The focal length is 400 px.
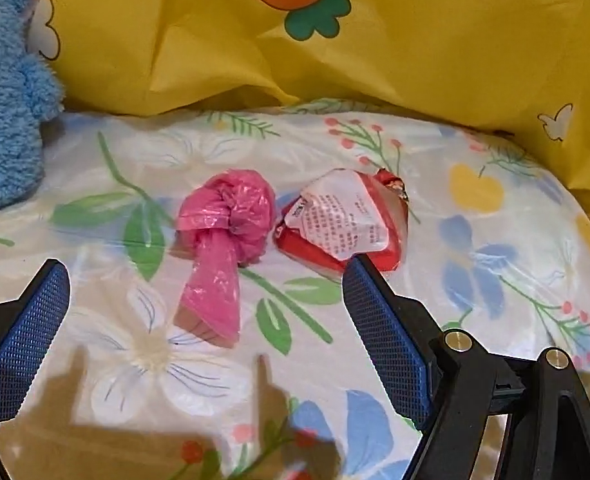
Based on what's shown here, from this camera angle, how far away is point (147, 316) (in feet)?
0.652

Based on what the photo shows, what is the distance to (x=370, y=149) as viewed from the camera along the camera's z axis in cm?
33.9

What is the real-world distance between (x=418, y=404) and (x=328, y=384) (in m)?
0.133

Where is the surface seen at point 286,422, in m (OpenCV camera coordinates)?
(0.000, 0.092, 0.183)

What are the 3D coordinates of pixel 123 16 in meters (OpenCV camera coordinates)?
(-0.106, -0.141, 0.202)

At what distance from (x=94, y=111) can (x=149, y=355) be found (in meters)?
0.204

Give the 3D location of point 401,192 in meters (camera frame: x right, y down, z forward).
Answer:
(0.077, -0.031, 0.274)

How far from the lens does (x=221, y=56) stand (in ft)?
0.964

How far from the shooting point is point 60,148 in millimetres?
247

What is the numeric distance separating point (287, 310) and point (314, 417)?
6.7cm

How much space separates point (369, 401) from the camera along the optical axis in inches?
7.98

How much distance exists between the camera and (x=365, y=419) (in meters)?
0.194

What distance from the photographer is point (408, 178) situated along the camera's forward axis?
34.2 centimetres

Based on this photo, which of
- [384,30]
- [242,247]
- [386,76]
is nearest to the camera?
[242,247]

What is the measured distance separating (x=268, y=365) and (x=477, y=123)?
33.8 centimetres

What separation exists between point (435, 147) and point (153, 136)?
0.883 ft

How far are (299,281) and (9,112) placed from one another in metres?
0.216

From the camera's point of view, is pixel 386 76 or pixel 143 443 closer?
pixel 143 443

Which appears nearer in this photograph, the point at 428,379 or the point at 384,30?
the point at 428,379

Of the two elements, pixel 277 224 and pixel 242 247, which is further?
pixel 277 224

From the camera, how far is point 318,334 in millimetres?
224

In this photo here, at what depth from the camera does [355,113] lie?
1.216 feet

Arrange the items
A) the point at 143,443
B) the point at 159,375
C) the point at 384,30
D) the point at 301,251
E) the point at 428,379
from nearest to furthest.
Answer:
the point at 428,379
the point at 143,443
the point at 159,375
the point at 301,251
the point at 384,30
